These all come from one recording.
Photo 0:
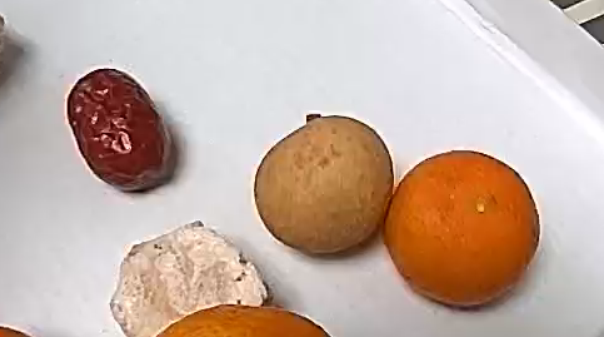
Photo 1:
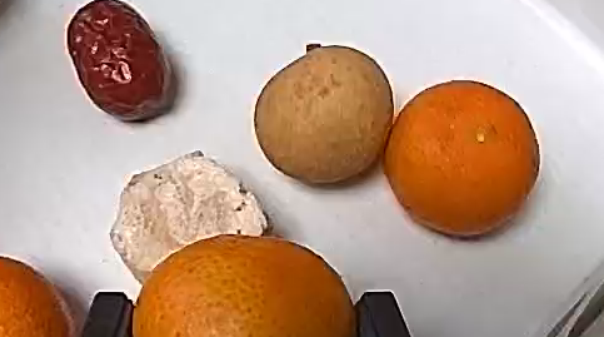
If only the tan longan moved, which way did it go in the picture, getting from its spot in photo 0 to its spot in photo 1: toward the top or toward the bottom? toward the top
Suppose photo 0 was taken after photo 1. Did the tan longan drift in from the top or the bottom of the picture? the top
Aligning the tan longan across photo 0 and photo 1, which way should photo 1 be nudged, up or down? down
